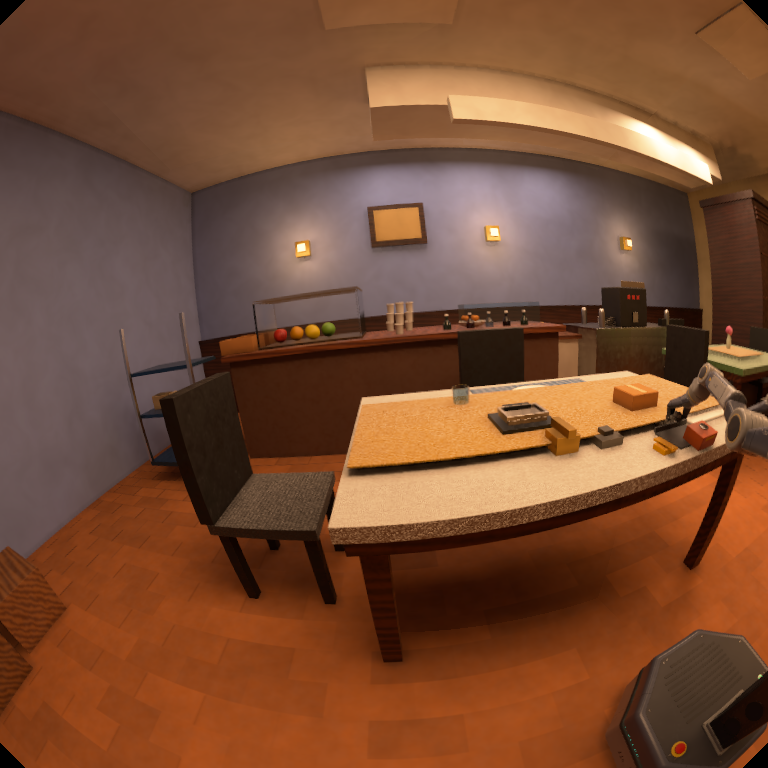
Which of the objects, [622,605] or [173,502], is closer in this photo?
[622,605]

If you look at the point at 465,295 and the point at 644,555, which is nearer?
the point at 644,555

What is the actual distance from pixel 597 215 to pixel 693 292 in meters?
2.659

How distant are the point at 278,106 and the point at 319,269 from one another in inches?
81.90

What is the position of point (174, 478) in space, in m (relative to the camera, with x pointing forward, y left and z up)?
(2.297, 1.857, -0.838)

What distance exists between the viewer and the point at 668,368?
6.219ft

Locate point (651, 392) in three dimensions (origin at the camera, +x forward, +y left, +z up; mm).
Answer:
(888, -1000, -32)

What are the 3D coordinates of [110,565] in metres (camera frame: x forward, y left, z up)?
(1.166, 1.641, -1.089)

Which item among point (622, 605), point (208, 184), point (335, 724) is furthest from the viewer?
point (208, 184)

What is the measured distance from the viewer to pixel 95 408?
200.7cm

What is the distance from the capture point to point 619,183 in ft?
10.849

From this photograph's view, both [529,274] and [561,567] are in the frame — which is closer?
[561,567]

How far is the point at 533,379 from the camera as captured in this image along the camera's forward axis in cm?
247.4

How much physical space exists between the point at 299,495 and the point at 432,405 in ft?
2.189

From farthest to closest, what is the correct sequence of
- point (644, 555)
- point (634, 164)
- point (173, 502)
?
point (634, 164) > point (173, 502) > point (644, 555)

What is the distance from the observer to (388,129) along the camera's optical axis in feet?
7.195

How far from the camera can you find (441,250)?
3697 mm

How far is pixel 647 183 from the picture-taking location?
324.7 centimetres

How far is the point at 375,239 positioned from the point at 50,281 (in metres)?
3.534

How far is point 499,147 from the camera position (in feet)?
10.665

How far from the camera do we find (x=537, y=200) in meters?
3.482

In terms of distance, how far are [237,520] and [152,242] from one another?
3.550 metres

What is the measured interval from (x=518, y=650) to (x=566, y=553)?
1.963ft
